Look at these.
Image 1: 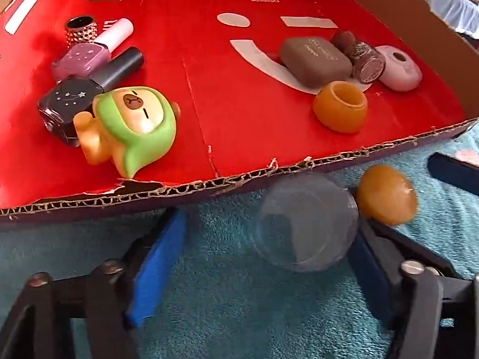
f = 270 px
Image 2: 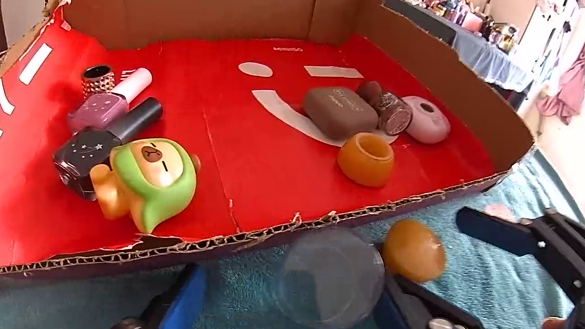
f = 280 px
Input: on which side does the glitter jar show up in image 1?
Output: right
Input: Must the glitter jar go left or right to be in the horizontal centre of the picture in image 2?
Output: left
